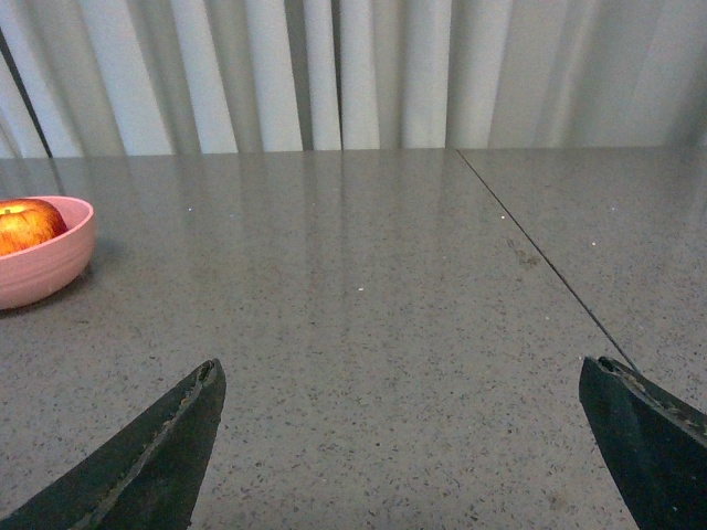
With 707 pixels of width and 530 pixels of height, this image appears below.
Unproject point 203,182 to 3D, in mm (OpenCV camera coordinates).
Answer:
(-203, -119, 593)

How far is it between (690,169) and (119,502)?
2.536ft

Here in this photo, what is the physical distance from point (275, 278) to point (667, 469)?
324mm

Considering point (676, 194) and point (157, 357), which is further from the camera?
point (676, 194)

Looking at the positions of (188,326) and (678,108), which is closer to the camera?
(188,326)

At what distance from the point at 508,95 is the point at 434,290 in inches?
19.54

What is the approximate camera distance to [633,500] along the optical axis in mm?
84

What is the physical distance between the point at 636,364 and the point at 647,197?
340mm

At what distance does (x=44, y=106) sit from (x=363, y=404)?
74.0 centimetres

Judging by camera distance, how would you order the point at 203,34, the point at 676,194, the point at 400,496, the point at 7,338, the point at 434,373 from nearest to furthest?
the point at 400,496, the point at 434,373, the point at 7,338, the point at 676,194, the point at 203,34

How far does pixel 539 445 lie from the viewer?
0.741 feet

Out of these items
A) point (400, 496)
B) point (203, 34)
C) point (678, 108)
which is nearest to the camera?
point (400, 496)

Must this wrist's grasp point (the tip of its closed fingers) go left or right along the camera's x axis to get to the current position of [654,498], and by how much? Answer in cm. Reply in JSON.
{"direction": "right", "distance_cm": 4.7}

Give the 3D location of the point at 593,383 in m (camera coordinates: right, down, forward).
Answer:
(0.052, 0.025, 0.095)

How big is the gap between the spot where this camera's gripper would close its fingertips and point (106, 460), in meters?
0.057

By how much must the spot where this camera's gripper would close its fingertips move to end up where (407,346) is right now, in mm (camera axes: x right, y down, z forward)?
(28, 28, 195)

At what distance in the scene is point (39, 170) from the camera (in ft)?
2.171

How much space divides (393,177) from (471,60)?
239mm

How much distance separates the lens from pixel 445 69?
67.5 centimetres

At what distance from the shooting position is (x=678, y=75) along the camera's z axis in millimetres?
689

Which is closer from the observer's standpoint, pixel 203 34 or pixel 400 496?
pixel 400 496

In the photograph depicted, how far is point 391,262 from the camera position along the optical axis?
397mm

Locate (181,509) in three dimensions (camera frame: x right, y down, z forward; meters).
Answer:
(-0.032, 0.045, 0.081)

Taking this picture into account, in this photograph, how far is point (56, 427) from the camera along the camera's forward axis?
23.9 centimetres

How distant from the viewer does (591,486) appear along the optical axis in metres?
0.206

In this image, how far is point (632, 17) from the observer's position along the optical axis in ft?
2.143

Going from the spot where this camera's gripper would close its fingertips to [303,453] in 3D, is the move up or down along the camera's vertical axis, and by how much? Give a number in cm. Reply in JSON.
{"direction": "down", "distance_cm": 7.1}
